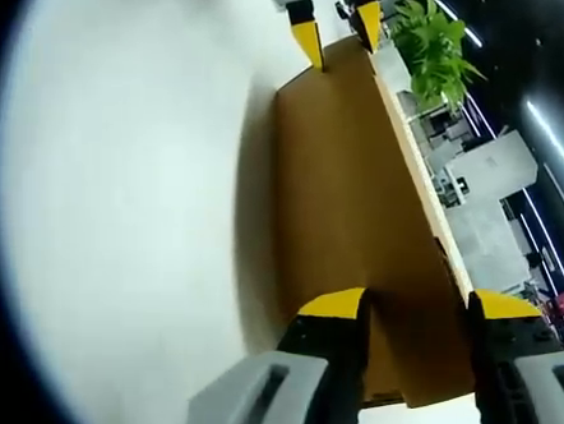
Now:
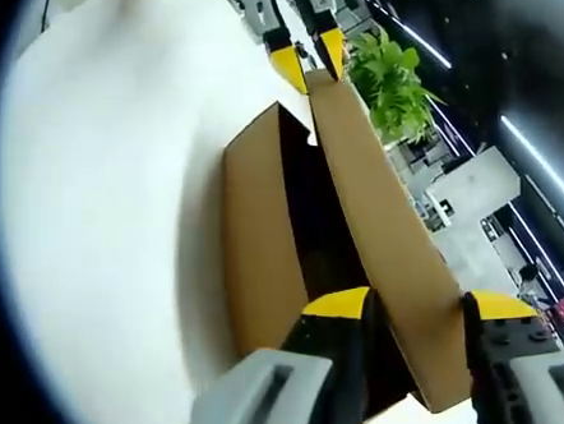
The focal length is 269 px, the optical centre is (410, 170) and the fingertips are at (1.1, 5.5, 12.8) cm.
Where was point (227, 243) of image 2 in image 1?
[279, 186]
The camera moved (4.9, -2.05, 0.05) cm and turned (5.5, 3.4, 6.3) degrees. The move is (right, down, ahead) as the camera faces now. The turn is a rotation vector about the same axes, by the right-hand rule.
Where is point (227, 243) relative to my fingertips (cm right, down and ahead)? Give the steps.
In image 1: (279, 186)
Lens distortion: too large to triangulate
Depth by eye: about 19.0 cm
Right of the camera: about -16.2 cm
Down from the camera: about 6.4 cm
Offset = (right, down, depth) - fingertips = (-16.2, 6.4, 19.0) - (1.1, 5.5, 12.8) = (-17.3, 0.9, 6.2) cm
Between the fingers? no
